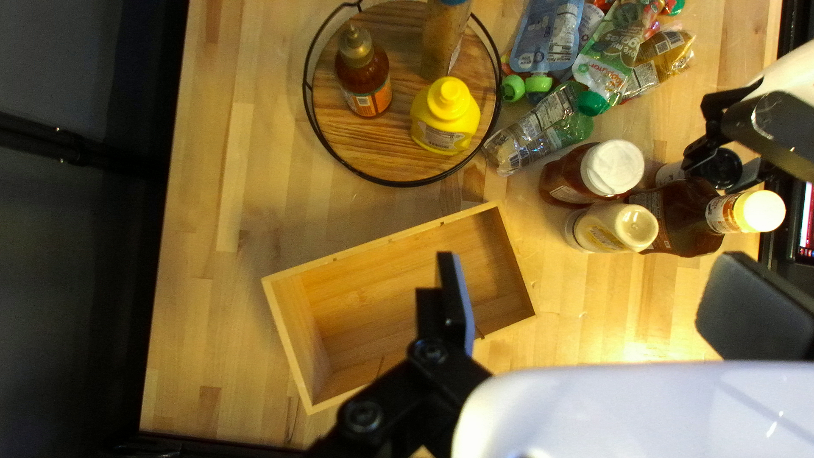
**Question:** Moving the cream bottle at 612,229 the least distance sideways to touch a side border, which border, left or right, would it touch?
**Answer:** Right

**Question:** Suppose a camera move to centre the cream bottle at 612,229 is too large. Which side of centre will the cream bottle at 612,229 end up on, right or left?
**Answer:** Left

